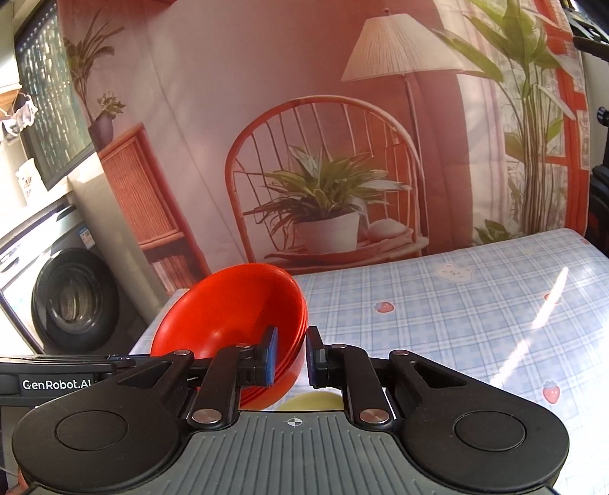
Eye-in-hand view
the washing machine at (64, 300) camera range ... 43.2 inches
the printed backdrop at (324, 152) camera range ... 20.8 inches
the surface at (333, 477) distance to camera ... 1.6 inches
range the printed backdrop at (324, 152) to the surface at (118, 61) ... 21.5 inches
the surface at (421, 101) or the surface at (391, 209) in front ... the surface at (421, 101)
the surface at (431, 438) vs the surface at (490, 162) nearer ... the surface at (431, 438)
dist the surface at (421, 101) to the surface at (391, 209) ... 9.5 inches
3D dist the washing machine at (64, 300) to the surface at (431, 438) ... 63.2 inches
